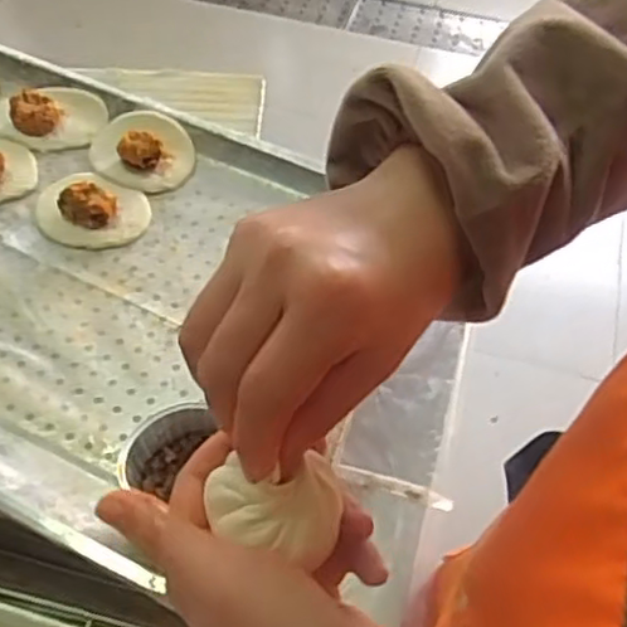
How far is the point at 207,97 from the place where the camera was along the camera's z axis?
0.82 metres

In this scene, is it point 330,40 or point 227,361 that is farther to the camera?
point 330,40

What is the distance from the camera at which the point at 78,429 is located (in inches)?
23.17

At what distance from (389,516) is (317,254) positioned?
43.8 cm

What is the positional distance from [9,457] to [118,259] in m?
0.19

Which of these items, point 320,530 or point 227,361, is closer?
point 227,361

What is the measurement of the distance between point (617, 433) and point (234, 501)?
13.6 centimetres

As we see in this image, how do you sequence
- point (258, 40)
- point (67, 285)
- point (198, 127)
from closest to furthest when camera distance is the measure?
point (67, 285), point (198, 127), point (258, 40)

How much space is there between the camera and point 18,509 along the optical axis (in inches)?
21.23

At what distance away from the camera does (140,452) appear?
555 mm

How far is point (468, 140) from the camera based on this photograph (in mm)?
289

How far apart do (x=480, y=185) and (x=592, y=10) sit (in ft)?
0.42

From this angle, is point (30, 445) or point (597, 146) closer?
point (597, 146)

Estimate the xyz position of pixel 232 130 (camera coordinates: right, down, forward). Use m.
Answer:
(-0.076, -0.173, 0.771)

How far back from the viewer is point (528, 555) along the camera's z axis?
264 millimetres

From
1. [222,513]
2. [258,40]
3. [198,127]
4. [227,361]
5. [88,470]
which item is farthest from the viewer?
[258,40]

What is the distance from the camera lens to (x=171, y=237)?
706 millimetres

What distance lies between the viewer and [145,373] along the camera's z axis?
620 millimetres

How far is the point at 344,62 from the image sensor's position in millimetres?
2266

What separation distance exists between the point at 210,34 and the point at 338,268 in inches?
85.99

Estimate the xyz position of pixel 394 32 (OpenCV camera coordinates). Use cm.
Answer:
(23.2, -80.3, 231.1)

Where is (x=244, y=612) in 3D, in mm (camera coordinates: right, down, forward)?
(-23, 99, 274)

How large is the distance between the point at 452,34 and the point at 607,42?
210.9 centimetres
